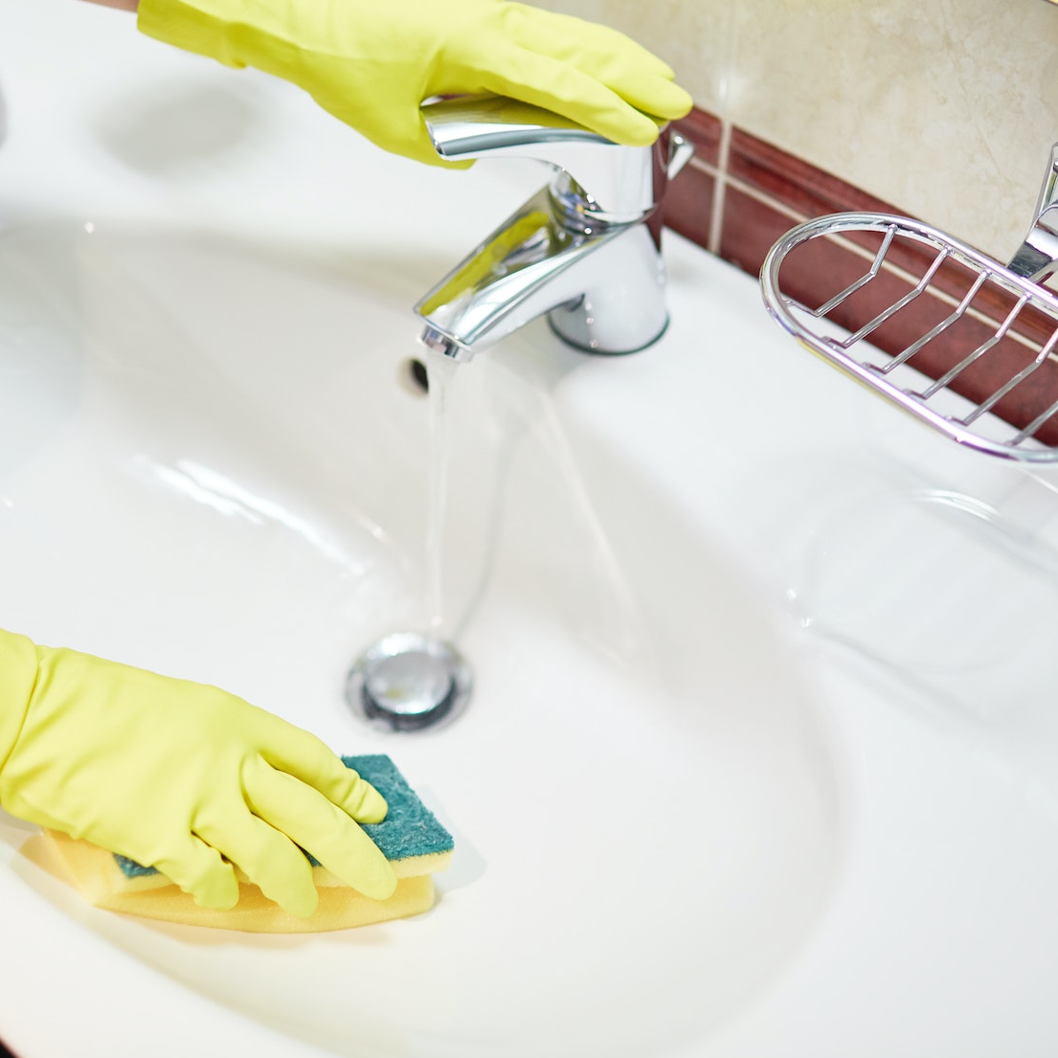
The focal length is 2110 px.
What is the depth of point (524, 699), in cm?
90.9
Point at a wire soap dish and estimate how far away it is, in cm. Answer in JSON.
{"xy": [979, 313], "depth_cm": 83.4}
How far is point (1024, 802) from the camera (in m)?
0.746
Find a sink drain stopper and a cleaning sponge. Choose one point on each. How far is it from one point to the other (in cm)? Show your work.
Sink drain stopper: at (409, 683), depth ≈ 91.9 cm
Cleaning sponge: at (254, 909), depth ≈ 75.3 cm
Gap in the image plane ≈ 7.8 cm
Depth gap = 91.9 - 75.3 = 16.6 cm
Straight-line distance = sqrt(gap in the image plane^2 + depth gap^2) = sqrt(7.8^2 + 16.6^2) = 18.3 cm
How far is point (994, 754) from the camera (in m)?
0.761
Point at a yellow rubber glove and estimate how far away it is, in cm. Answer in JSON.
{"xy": [116, 759], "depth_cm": 74.1}
